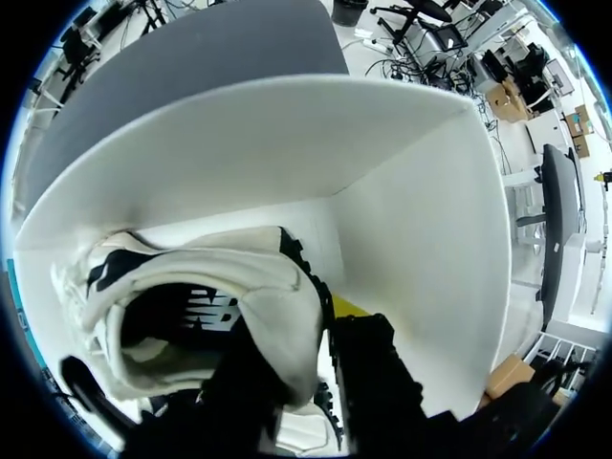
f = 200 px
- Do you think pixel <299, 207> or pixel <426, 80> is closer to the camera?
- pixel <299, 207>
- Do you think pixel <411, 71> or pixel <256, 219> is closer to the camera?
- pixel <256, 219>
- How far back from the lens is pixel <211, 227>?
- 15.4 centimetres
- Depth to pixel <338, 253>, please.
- 16.3 centimetres
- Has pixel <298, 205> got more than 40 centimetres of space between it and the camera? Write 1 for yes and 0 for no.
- 0
